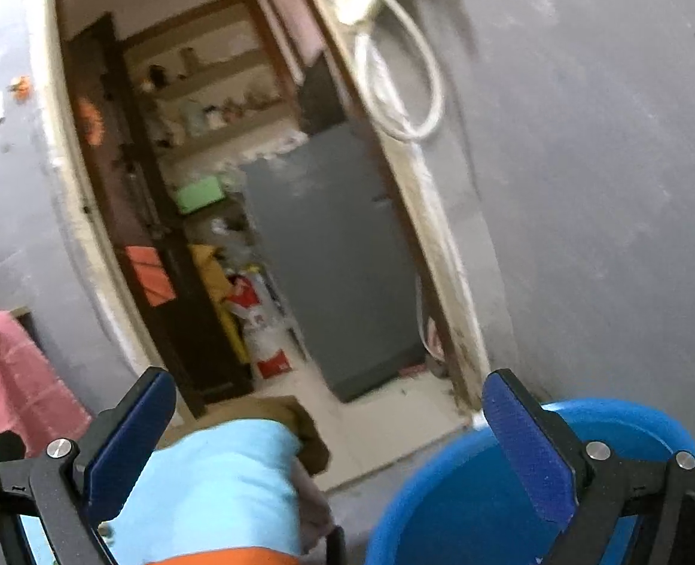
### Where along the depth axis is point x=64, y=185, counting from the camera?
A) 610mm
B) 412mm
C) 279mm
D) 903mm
A)

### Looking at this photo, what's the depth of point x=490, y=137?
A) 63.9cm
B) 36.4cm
A)

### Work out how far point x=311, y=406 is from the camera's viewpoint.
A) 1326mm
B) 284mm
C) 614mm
A)

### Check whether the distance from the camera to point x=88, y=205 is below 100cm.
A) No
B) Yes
B)

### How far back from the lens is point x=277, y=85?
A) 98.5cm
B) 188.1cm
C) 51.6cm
B)

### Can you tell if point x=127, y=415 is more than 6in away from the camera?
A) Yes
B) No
B)

